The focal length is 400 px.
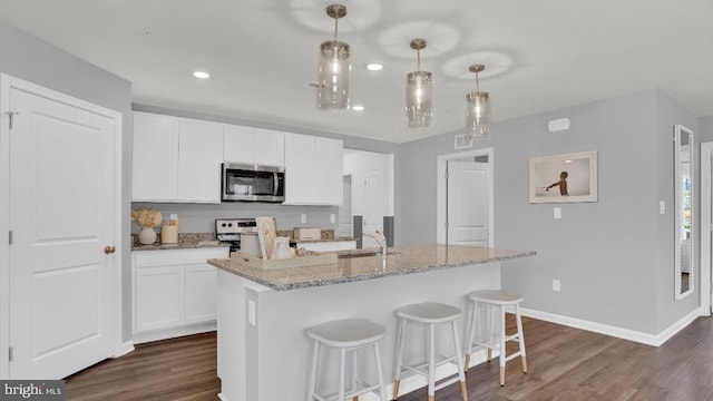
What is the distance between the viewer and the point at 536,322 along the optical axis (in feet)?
14.0

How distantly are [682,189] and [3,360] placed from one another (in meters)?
5.89

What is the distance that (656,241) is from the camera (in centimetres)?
358

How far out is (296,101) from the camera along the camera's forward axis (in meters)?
3.94

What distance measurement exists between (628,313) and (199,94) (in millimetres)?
4485

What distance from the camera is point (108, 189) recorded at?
317cm

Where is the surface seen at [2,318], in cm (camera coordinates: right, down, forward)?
(-210, 70, 237)

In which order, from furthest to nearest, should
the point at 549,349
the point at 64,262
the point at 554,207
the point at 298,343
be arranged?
the point at 554,207 > the point at 549,349 > the point at 64,262 > the point at 298,343

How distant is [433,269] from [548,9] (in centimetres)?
155

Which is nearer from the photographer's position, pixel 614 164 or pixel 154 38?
pixel 154 38

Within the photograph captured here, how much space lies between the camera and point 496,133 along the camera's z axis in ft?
15.9

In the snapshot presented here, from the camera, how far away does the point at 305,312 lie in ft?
7.20

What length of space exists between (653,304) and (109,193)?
474cm

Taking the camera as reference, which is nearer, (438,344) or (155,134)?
(438,344)

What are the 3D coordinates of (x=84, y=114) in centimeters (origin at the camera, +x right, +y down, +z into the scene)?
(-202, -64, 296)

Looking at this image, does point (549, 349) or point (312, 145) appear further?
point (312, 145)

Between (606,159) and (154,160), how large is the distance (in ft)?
14.5

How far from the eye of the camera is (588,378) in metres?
2.89

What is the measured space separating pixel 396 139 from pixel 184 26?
3947 millimetres

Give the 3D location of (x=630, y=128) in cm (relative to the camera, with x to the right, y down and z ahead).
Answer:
(255, -67, 373)

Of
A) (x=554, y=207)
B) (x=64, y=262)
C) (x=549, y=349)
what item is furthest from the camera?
(x=554, y=207)

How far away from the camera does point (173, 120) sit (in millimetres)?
4020

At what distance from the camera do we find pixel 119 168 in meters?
3.26
